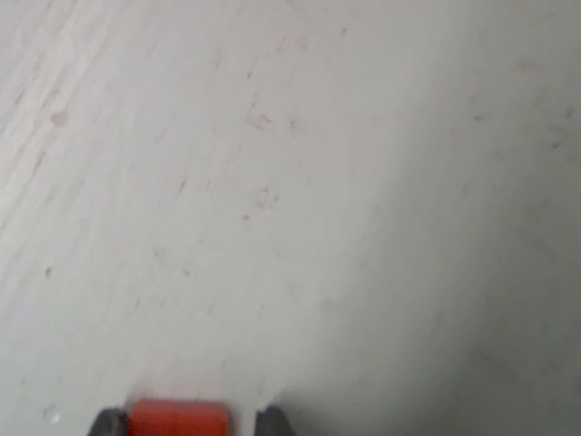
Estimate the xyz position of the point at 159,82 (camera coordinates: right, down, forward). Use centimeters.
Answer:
(-2.6, -2.4, 10.1)

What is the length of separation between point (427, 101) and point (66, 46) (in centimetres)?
7.1

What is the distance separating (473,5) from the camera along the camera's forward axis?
0.363 ft

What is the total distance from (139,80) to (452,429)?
3.22 inches

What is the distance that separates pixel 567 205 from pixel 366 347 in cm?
4.5

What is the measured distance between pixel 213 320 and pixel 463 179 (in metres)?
0.05

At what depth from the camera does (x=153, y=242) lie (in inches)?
4.00

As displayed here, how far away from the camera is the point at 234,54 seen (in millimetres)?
103

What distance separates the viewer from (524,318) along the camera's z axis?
0.11 meters

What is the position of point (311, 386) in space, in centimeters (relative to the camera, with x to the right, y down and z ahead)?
(0.2, 2.7, 10.6)

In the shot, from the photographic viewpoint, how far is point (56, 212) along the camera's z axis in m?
0.10

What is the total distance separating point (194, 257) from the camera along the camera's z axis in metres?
0.10

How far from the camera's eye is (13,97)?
9.7 cm

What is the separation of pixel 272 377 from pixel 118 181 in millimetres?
44

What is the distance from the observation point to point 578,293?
0.373 feet

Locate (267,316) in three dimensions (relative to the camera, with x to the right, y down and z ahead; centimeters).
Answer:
(-0.5, 1.6, 10.5)

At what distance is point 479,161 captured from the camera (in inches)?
4.37
